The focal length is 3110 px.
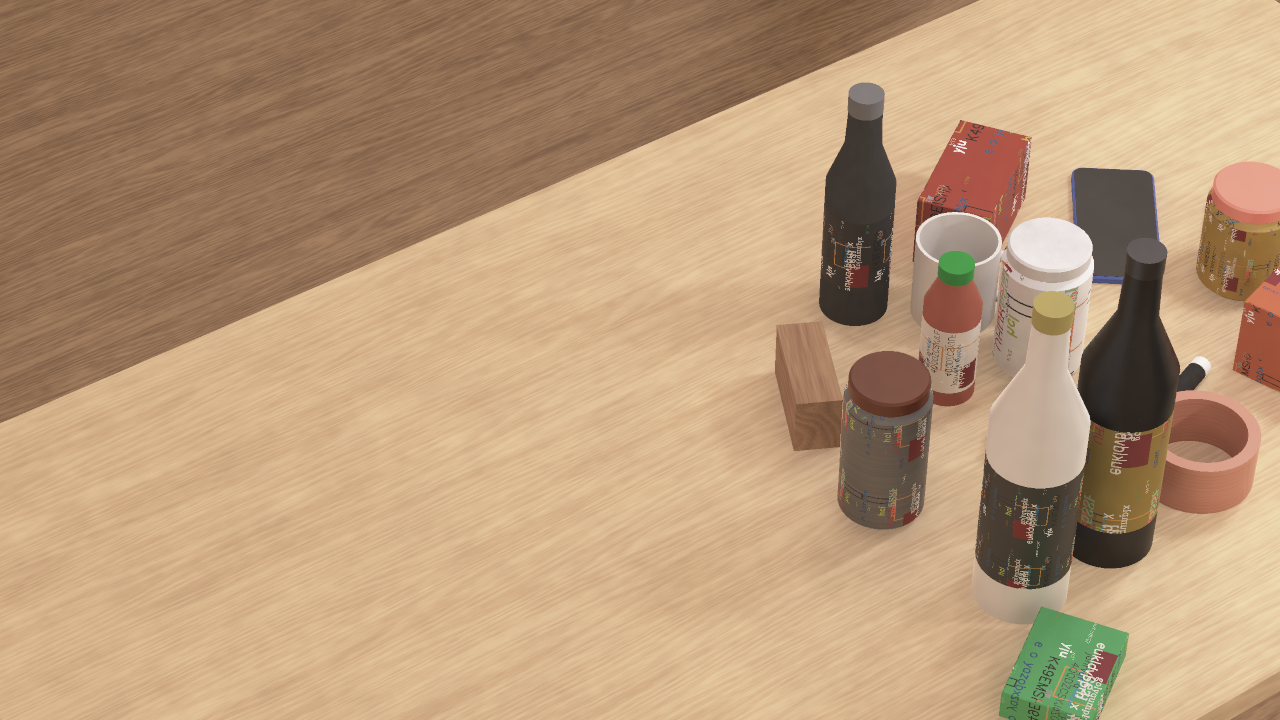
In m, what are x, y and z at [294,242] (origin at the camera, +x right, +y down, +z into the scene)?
(-0.429, -0.146, 3.857)

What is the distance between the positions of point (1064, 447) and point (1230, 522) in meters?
0.272

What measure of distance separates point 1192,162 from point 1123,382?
0.568 m

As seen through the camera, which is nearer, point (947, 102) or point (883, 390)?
point (883, 390)

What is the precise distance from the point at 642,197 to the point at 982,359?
14.37 inches

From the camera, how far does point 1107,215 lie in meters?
2.803

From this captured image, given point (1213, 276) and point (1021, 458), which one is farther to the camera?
point (1213, 276)

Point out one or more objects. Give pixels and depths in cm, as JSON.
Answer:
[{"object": "jar", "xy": [885, 440], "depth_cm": 244.5}, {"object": "bottle", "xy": [1127, 417], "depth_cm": 237.7}]

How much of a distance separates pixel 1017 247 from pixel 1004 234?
20.1cm

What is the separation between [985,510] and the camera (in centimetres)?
239.4

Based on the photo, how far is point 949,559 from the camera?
8.188 ft

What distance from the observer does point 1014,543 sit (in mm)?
2386

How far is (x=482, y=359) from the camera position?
8.764 feet

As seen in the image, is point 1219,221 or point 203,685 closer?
point 203,685

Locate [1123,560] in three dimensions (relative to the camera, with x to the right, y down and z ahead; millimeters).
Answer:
(386, 160, 2484)

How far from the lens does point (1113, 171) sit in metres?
2.850

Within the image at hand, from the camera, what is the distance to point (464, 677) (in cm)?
240.1

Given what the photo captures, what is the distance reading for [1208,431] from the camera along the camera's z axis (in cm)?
258.7
